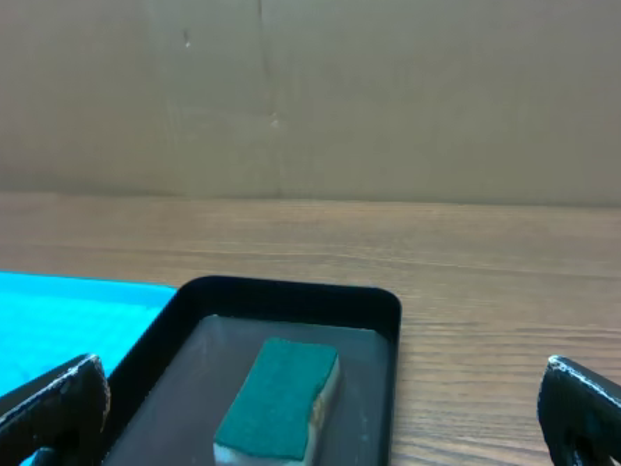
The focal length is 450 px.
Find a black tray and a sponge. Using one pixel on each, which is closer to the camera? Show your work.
Black tray: pixel (177, 377), depth ≈ 34.4 cm
Sponge: pixel (273, 423), depth ≈ 26.7 cm
Compare the depths: 26.7 < 34.4
Answer: sponge
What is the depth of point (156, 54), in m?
0.600
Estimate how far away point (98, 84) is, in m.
0.637
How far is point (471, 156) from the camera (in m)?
0.592
